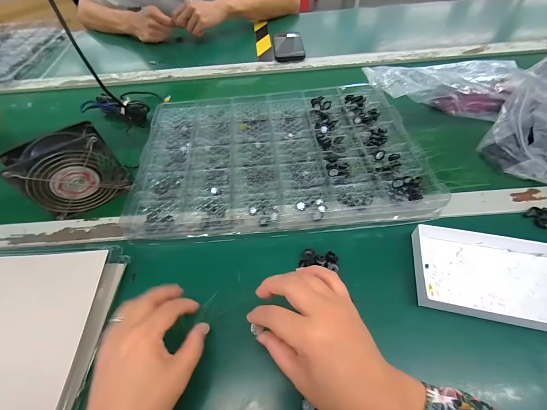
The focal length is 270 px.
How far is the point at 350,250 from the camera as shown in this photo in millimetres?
372

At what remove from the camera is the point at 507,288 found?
330mm

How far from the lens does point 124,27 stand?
0.795 metres

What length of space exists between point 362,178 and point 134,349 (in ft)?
1.168

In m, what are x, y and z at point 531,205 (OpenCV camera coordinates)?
(0.367, 0.001, 0.404)

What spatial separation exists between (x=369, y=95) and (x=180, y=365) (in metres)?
0.541

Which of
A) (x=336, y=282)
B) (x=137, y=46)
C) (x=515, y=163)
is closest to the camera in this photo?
(x=336, y=282)

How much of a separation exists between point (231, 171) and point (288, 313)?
273 millimetres

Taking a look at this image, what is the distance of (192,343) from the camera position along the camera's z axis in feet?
0.842

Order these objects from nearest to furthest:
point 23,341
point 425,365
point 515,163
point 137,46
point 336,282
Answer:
point 336,282 < point 425,365 < point 23,341 < point 515,163 < point 137,46

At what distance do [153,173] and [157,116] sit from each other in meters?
0.151

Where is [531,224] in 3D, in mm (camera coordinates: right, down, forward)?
(354, 27, 390)

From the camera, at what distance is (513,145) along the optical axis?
444 mm

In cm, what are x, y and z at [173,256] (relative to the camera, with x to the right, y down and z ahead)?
(-13.9, 7.1, 37.4)

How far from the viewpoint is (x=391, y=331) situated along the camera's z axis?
1.026ft

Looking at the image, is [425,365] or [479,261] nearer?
[425,365]

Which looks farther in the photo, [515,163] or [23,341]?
[515,163]

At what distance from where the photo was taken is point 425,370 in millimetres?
292

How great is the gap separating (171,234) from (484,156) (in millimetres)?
525

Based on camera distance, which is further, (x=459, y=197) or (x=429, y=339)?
(x=459, y=197)

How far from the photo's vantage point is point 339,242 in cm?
37.8

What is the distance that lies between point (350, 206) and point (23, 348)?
0.477m

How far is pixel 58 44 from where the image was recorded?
79.6cm
